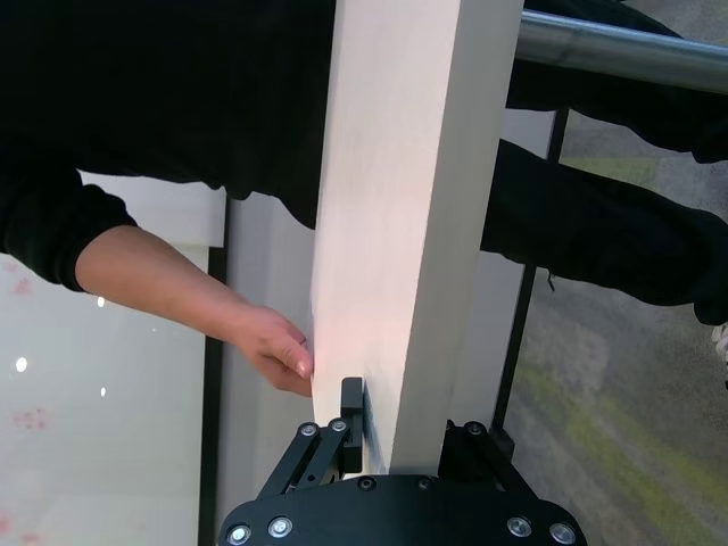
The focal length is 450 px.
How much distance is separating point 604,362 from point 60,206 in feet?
4.04

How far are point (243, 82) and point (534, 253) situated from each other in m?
0.48

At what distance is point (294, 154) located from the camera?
62.0 cm

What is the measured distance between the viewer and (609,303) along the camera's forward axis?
116.9cm

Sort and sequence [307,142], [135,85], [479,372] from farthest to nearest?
[479,372] > [307,142] > [135,85]

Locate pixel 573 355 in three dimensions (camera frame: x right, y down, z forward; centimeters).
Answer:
(63.3, 22.9, 130.6)

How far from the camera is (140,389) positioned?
4.679 feet

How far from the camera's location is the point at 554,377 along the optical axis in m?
1.39

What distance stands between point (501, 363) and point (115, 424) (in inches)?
53.46

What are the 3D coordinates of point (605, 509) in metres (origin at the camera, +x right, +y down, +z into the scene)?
(0.629, 0.590, 1.126)

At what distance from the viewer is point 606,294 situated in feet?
3.88

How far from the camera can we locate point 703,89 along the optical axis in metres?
0.32

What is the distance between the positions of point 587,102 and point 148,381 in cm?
140.4

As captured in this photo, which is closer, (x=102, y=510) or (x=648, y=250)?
(x=648, y=250)

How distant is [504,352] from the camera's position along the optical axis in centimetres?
166.3

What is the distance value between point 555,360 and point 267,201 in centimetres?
101.5

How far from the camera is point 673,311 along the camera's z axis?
0.96 meters

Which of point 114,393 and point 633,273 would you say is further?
point 114,393

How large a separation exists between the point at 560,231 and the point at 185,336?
45.57 inches

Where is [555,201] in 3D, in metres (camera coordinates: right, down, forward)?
(0.288, -0.111, 0.649)

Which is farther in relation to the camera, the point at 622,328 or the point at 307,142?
the point at 622,328

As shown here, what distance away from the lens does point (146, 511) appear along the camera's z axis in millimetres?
1554

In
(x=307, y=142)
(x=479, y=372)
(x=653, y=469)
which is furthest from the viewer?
(x=479, y=372)
